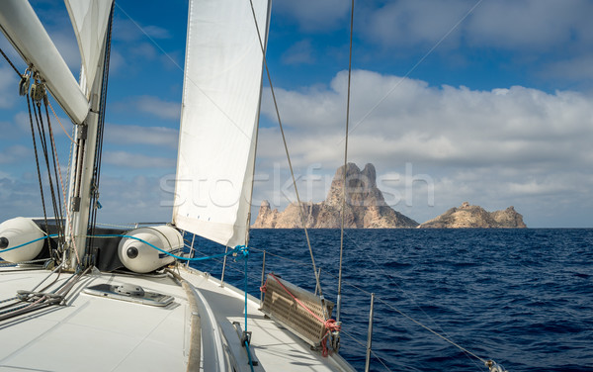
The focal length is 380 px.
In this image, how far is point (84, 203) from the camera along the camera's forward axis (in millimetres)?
4621

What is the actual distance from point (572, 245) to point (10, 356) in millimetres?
42373

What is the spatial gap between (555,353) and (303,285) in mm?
6134

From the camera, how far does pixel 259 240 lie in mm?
39844

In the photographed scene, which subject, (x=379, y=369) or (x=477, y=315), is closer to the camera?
(x=379, y=369)

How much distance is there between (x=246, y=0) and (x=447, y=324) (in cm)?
735

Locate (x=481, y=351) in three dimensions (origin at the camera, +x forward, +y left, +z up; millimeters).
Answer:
(6340, -3127, -2793)

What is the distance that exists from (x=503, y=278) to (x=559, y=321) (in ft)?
21.4

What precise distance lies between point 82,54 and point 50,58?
2.68ft

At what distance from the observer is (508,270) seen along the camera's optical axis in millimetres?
16859

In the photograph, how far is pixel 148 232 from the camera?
5117 millimetres

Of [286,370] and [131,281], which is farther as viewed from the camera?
[131,281]

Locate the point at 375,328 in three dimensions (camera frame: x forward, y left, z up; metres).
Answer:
(7.34, -1.54, -2.79)

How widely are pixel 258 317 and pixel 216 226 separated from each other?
1.41m

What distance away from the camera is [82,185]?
4.56 m

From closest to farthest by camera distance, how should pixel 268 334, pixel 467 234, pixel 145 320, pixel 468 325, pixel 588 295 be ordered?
pixel 145 320 → pixel 268 334 → pixel 468 325 → pixel 588 295 → pixel 467 234

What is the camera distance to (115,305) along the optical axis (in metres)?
3.12

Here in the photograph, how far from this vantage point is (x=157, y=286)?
438cm

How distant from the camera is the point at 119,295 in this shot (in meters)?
3.32

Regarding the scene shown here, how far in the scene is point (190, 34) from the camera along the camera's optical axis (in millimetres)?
5383

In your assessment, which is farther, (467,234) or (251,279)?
(467,234)

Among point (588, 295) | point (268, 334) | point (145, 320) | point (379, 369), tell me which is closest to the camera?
point (145, 320)

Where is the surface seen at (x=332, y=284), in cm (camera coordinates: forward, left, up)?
(1117, -107, -292)
